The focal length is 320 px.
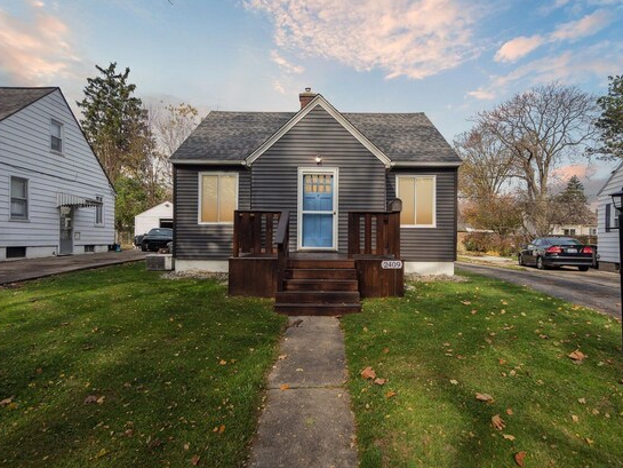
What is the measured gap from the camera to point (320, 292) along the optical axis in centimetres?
612

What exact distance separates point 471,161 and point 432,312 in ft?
103

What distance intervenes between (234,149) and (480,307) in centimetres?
834

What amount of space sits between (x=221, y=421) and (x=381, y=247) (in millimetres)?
5080

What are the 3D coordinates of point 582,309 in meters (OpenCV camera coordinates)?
(5.19, 1.44, 6.03)

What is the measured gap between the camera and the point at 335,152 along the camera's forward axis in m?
9.55

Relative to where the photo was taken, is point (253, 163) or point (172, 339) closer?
point (172, 339)

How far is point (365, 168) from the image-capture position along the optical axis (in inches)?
374

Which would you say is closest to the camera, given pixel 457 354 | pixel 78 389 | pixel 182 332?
pixel 78 389

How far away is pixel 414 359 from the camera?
3807mm

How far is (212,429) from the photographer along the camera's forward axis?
8.71ft

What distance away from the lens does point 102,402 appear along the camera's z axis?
2995 mm

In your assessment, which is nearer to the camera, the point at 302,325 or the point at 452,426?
the point at 452,426

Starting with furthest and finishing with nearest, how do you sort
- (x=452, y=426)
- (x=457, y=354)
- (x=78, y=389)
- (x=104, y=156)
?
(x=104, y=156), (x=457, y=354), (x=78, y=389), (x=452, y=426)

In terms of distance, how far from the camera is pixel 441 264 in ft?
32.8

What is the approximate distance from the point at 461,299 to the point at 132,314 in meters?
6.34

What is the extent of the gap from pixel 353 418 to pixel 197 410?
4.64 ft

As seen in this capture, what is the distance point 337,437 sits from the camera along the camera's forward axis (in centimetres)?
262

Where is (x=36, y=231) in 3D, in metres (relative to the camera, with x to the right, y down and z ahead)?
(-11.20, -0.10, 13.25)

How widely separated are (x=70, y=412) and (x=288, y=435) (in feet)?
6.44

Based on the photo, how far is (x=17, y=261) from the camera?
470 inches

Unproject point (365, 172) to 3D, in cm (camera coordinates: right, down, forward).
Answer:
(161, -183, 949)

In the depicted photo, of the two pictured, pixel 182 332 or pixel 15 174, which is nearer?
pixel 182 332
